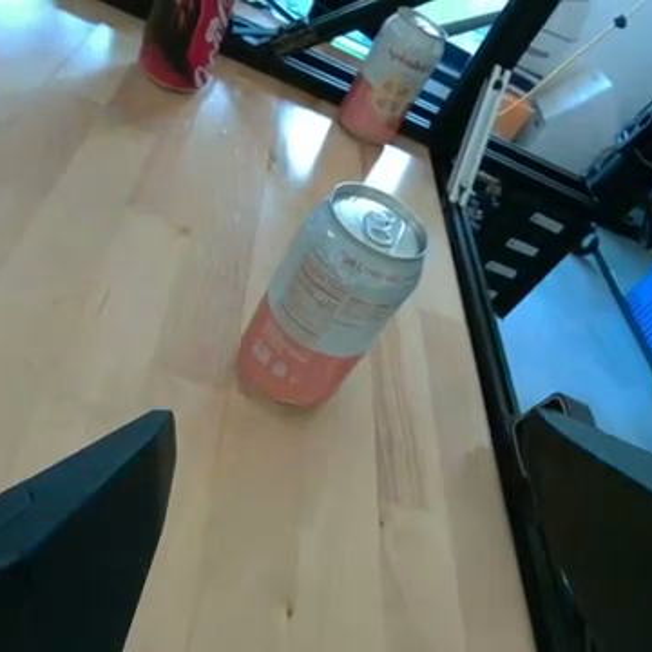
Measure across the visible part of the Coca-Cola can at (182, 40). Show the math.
True size ≈ 6.6 cm
Endpoints: (143, 33), (218, 48)
Apparent size = √((218 - 143)² + (48 - 33)²) = 76 px
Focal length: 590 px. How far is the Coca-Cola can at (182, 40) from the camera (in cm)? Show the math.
Distance from the camera = focal length · true size / apparent size = 590 · 6.6 / 76 = 51.2 cm
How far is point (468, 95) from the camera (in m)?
0.643
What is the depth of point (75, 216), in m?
0.376
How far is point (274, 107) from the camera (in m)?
0.587
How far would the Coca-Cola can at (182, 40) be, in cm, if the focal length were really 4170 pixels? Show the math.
Distance from the camera = focal length · true size / apparent size = 4170 · 6.6 / 76 = 362.1 cm
